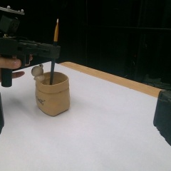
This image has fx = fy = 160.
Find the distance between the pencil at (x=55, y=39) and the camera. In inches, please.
12.2 in
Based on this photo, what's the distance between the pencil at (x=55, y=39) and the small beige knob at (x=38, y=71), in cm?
7.6 cm
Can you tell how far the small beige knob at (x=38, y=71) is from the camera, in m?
0.320 m
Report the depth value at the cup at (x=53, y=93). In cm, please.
31.0 cm
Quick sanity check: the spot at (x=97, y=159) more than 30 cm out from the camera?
no
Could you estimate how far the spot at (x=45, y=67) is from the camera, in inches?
25.0 in
